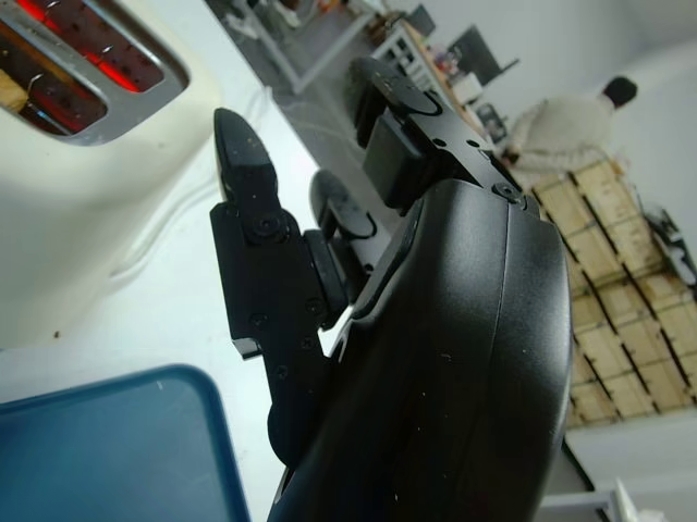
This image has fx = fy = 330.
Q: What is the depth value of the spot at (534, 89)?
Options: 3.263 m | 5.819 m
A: 3.263 m
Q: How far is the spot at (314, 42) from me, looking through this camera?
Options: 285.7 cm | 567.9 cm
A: 285.7 cm
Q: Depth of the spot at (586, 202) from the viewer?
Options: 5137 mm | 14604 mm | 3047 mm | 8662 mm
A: 3047 mm
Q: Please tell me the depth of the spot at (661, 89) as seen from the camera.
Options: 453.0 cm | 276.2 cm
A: 276.2 cm
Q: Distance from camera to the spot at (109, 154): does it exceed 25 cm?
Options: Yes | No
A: No
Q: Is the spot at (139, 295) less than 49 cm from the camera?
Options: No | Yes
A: Yes
